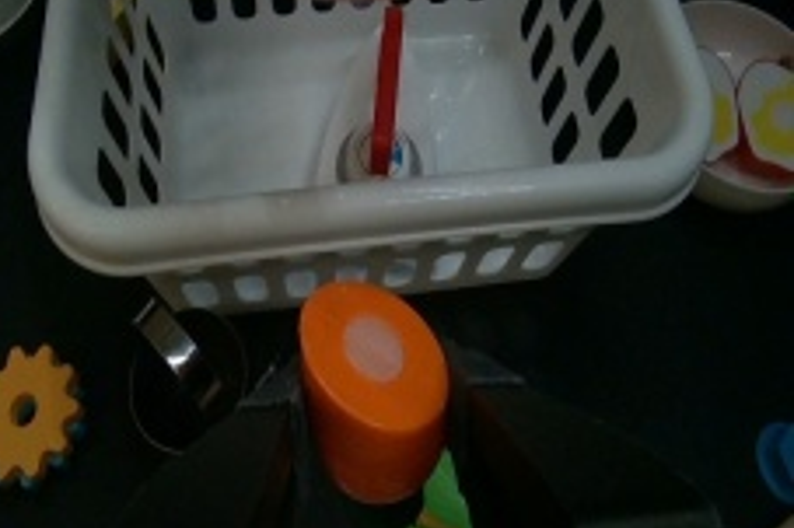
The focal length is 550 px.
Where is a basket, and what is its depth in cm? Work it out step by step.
Location: (386, 215)
Edges: (36, 87), (708, 87)
Size in pixels = 708 - 36 = 672 px
Physical size ≈ 26.7 cm
Distance = focal length × physical size / size in pixels = 550 × 26.7 / 672 = 21.9 cm
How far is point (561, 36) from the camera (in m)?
0.306
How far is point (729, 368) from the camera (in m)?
0.299
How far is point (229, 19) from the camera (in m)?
0.343
